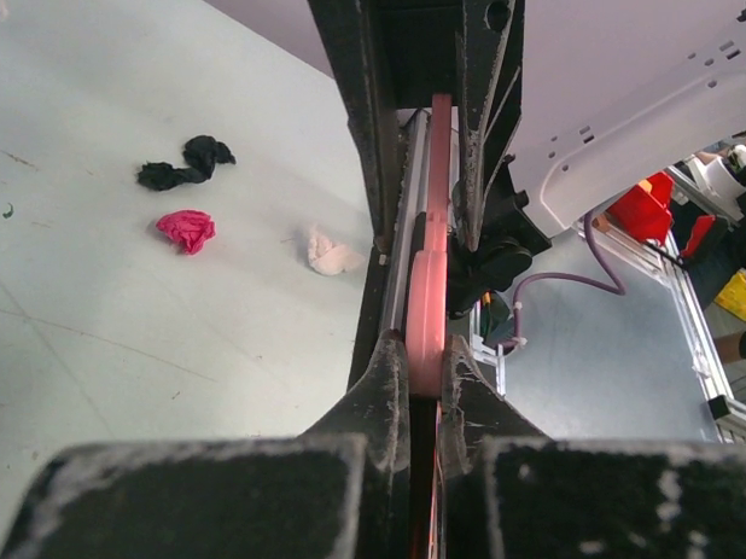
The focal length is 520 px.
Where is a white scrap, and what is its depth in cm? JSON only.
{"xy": [334, 258], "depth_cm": 47.2}
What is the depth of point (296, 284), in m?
0.43
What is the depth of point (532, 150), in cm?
41.1
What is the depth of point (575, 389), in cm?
57.3
